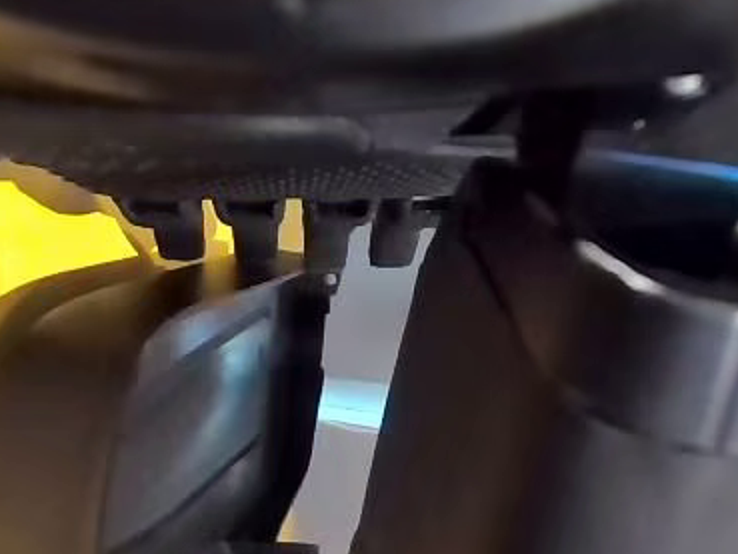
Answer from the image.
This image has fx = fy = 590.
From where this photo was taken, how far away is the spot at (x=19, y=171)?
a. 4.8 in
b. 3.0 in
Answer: a. 4.8 in
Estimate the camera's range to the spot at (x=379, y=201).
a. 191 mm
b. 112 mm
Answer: b. 112 mm
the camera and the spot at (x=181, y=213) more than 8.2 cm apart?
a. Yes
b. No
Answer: a. Yes
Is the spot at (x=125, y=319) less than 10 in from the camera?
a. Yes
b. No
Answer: a. Yes
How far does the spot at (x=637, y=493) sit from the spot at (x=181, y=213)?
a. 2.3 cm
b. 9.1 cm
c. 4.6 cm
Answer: b. 9.1 cm
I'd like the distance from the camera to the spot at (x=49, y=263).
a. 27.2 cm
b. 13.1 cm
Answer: b. 13.1 cm
